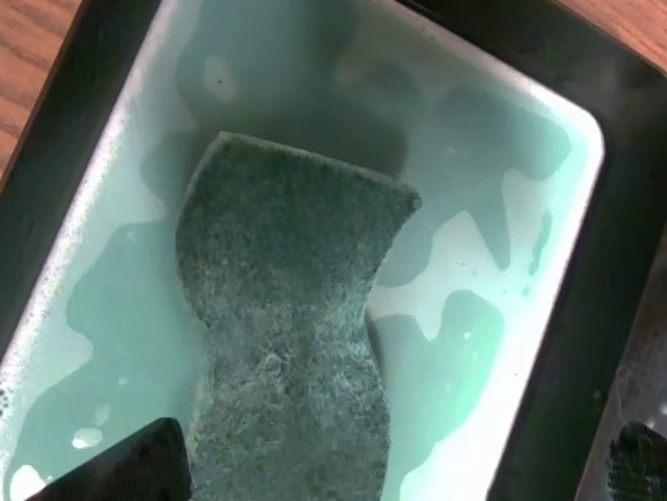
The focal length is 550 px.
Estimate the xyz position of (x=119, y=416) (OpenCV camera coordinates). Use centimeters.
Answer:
(-6.6, 5.2, 18.0)

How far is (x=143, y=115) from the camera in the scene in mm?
179

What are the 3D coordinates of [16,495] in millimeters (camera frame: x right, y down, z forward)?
(-93, 72, 174)

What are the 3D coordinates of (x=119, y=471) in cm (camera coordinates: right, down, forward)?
(-2.8, 2.9, 7.7)

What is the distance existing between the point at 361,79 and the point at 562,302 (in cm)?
11.6

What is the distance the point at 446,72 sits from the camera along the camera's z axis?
20.1cm

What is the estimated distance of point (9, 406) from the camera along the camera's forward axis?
0.17 meters

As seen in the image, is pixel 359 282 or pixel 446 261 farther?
pixel 446 261

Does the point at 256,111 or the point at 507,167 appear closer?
the point at 256,111

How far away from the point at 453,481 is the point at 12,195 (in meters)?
0.17

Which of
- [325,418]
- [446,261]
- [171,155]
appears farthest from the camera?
[446,261]

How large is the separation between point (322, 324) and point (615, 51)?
0.443 feet

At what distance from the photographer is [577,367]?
0.644 feet

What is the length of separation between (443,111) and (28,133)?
5.14 inches

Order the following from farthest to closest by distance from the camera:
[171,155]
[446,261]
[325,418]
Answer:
[446,261]
[171,155]
[325,418]

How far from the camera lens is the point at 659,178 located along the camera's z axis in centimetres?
18.8

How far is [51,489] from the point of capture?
0.07 metres

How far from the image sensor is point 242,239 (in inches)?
6.21

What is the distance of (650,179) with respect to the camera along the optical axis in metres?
0.19

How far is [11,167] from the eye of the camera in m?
0.14

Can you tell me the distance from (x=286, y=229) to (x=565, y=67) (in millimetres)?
122

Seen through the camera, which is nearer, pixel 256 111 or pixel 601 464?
pixel 256 111

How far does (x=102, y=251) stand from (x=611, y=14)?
21.8 centimetres
